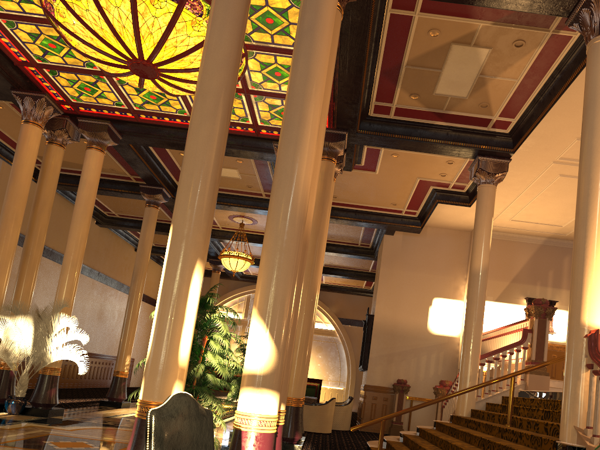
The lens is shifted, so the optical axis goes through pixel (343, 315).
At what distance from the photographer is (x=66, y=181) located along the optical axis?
14.5m

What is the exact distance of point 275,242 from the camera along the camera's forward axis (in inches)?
172

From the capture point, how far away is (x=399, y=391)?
14.5 m

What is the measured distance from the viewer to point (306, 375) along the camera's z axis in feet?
32.5

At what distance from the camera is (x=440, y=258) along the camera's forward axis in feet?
50.8

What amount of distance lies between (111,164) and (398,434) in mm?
10675

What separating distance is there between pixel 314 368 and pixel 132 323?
1358 centimetres

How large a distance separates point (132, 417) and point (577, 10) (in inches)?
420

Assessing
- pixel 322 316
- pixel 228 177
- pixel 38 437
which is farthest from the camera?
pixel 322 316

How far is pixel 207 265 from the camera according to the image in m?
24.7

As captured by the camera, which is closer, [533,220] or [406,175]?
[406,175]

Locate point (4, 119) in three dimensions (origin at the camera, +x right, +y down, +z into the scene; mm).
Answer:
(-7579, -4400, 11405)

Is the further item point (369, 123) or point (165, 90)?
point (369, 123)

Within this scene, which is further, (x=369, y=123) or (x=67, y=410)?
(x=67, y=410)

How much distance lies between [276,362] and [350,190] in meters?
9.59

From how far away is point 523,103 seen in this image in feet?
27.8

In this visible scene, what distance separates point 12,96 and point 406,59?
7.52 m

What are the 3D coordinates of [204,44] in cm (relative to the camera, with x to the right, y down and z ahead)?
(-128, -248, 467)

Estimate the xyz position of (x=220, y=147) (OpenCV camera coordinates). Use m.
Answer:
(-1.10, -1.51, 4.57)

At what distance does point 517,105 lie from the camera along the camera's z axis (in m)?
8.57

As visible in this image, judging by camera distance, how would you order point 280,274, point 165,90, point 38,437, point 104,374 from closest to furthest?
point 280,274 → point 38,437 → point 165,90 → point 104,374

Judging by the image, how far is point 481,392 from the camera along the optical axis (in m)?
10.2

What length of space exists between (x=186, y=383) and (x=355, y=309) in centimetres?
2163
